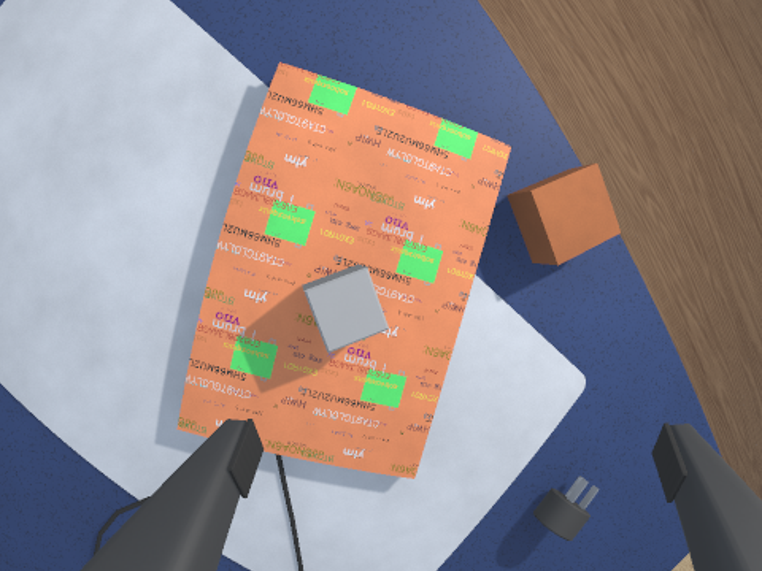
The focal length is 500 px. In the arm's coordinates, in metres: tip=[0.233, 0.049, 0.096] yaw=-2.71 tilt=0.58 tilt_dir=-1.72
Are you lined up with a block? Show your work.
Block: pixel (564, 214)
Spot straight below the gripper: (359, 331)
Offset right in the image ≈ 0.118 m
Offset up in the image ≈ 0.058 m
Image right, in the arm's axes = (cos(yaw), sin(yaw)) = (cos(-2.71), sin(-2.71)) = (-0.908, -0.418)
Image up, in the arm's axes = (-sin(yaw), cos(yaw)) = (0.418, -0.908)
Move = offset right · image right + offset up · image up = 0.118 · (-0.908, -0.418) + 0.058 · (0.418, -0.908) = (-0.083, -0.102) m
New position = tip + move = (0.233, 0.049) + (-0.083, -0.102) = (0.150, -0.053) m
Length of the move = √((-0.083)² + (-0.102)²) = 0.132 m
Lined up (within 0.02 m)? 0.132 ≥ 0.02, so no
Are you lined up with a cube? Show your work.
Cube: pixel (345, 306)
Spot straight below the gripper: (359, 331)
Offset right in the image ≈ -0.006 m
Offset up in the image ≈ 0.011 m
Image right, in the arm's axes = (cos(yaw), sin(yaw)) = (cos(-2.71), sin(-2.71)) = (-0.908, -0.418)
Image up, in the arm's axes = (-sin(yaw), cos(yaw)) = (0.418, -0.908)
Move = offset right · image right + offset up · image up = -0.006 · (-0.908, -0.418) + 0.011 · (0.418, -0.908) = (0.010, -0.007) m
New position = tip + move = (0.233, 0.049) + (0.010, -0.007) = (0.243, 0.042) m
Length of the move = √(0.010² + (-0.007)²) = 0.012 m
Lined up (within 0.02 m)? 0.012 < 0.02, so yes
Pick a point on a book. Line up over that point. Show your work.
Book: pixel (316, 222)
Spot straight below the gripper: (359, 331)
Offset right in the image ≈ -0.017 m
Offset up in the image ≈ 0.051 m
Image right, in the arm's axes = (cos(yaw), sin(yaw)) = (cos(-2.71), sin(-2.71)) = (-0.908, -0.418)
Image up, in the arm's axes = (-sin(yaw), cos(yaw)) = (0.418, -0.908)
Move = offset right · image right + offset up · image up = -0.017 · (-0.908, -0.418) + 0.051 · (0.418, -0.908) = (0.037, -0.039) m
New position = tip + move = (0.233, 0.049) + (0.037, -0.039) = (0.270, 0.010) m
Length of the move = √(0.037² + (-0.039)²) = 0.054 m
Lined up already (within 0.02 m)? 0.054 ≥ 0.02, so no
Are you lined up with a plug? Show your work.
Plug: pixel (565, 511)
Spot straight below the gripper: (359, 331)
Offset right in the image ≈ 0.131 m
Offset up in the image ≈ -0.131 m
Image right, in the arm's axes = (cos(yaw), sin(yaw)) = (cos(-2.71), sin(-2.71)) = (-0.908, -0.418)
Image up, in the arm's axes = (-sin(yaw), cos(yaw)) = (0.418, -0.908)
Move = offset right · image right + offset up · image up = 0.131 · (-0.908, -0.418) + (-0.131) · (0.418, -0.908) = (-0.174, 0.064) m
New position = tip + move = (0.233, 0.049) + (-0.174, 0.064) = (0.059, 0.113) m
Length of the move = √((-0.174)² + 0.064²) = 0.185 m
Lined up (within 0.02 m)? 0.185 ≥ 0.02, so no
